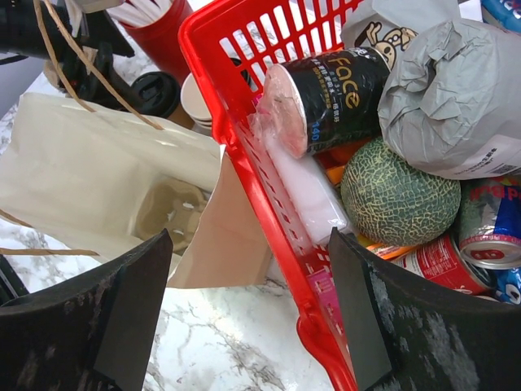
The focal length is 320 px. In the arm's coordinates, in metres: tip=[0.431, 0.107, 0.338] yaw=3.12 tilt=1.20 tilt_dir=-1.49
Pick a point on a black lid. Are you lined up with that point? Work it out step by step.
Black lid: pixel (158, 89)
Spot straight below the gripper: (285, 260)
Error right in the picture ≈ -0.207 m
Error up in the picture ≈ 0.274 m
Picture right, in the arm's axes = (cos(yaw), sin(yaw)) = (cos(3.12), sin(3.12)) = (-1.000, 0.022)
Picture up, in the arm's axes = (-sin(yaw), cos(yaw)) = (-0.022, -1.000)
Move = error right × picture right + error up × picture up = -0.207 × (-1.000, 0.022) + 0.274 × (-0.022, -1.000) = (0.201, -0.279) m
New position = tip + move = (0.431, 0.107) + (0.201, -0.279) = (0.632, -0.172) m
Length of the move = √(0.201² + (-0.279)²) = 0.344 m
Lined up (within 0.02 m)? 0.344 ≥ 0.02, so no
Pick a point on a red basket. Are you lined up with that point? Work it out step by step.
Red basket: pixel (281, 32)
Spot straight below the gripper: (285, 260)
Error right in the picture ≈ -0.006 m
Error up in the picture ≈ 0.256 m
Picture right, in the arm's axes = (cos(yaw), sin(yaw)) = (cos(3.12), sin(3.12)) = (-1.000, 0.022)
Picture up, in the arm's axes = (-sin(yaw), cos(yaw)) = (-0.022, -1.000)
Move = error right × picture right + error up × picture up = -0.006 × (-1.000, 0.022) + 0.256 × (-0.022, -1.000) = (0.000, -0.256) m
New position = tip + move = (0.431, 0.107) + (0.000, -0.256) = (0.431, -0.149) m
Length of the move = √(0.000² + (-0.256)²) = 0.256 m
Lined up (within 0.02 m)? 0.256 ≥ 0.02, so no
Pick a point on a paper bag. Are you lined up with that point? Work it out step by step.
Paper bag: pixel (80, 170)
Spot straight below the gripper: (285, 260)
Error right in the picture ≈ -0.249 m
Error up in the picture ≈ 0.119 m
Picture right, in the arm's axes = (cos(yaw), sin(yaw)) = (cos(3.12), sin(3.12)) = (-1.000, 0.022)
Picture up, in the arm's axes = (-sin(yaw), cos(yaw)) = (-0.022, -1.000)
Move = error right × picture right + error up × picture up = -0.249 × (-1.000, 0.022) + 0.119 × (-0.022, -1.000) = (0.246, -0.124) m
New position = tip + move = (0.431, 0.107) + (0.246, -0.124) = (0.677, -0.017) m
Length of the move = √(0.246² + (-0.124)²) = 0.275 m
Lined up (within 0.02 m)? 0.275 ≥ 0.02, so no
